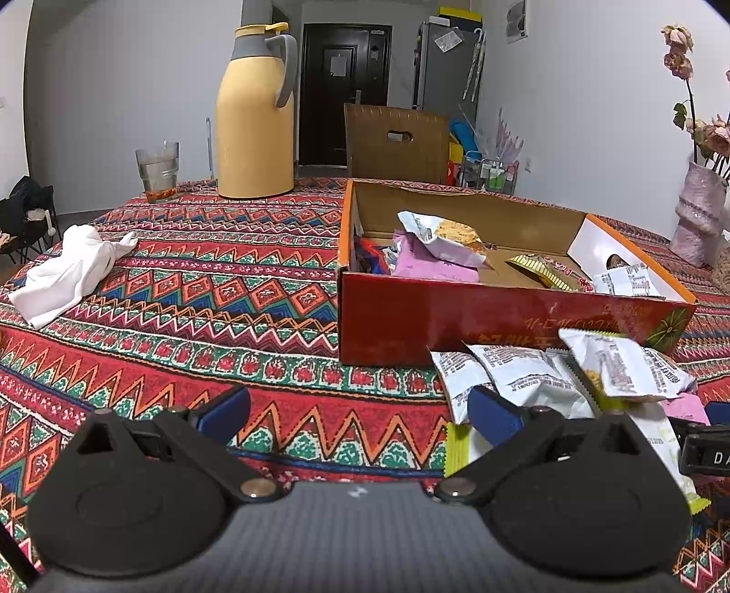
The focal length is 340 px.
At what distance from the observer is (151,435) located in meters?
0.08

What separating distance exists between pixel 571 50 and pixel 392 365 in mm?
1823

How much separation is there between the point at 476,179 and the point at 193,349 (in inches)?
81.62

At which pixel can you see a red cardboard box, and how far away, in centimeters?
(493, 319), 19.6 centimeters

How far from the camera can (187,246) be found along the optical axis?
1.208ft

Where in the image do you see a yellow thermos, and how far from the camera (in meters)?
[256,119], 0.466 meters

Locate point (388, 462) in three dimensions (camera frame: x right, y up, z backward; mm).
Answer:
(15, -81, -162)

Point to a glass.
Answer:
[158, 171]

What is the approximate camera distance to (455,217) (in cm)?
39.1

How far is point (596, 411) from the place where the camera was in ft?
0.51

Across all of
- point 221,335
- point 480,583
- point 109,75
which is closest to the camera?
point 480,583

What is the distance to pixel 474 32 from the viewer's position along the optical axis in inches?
84.83

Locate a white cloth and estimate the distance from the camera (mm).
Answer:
[69,274], 250 mm

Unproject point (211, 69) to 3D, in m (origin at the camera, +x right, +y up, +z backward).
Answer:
(-1.162, 1.847, -2.014)

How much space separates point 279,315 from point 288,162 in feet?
1.27

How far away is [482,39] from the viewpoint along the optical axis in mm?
2158

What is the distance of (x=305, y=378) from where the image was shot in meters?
0.21

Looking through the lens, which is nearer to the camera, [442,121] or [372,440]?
[372,440]

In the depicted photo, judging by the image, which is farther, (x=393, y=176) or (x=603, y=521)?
(x=393, y=176)

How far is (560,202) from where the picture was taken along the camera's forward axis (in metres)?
1.39

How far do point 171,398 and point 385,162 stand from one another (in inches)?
43.11
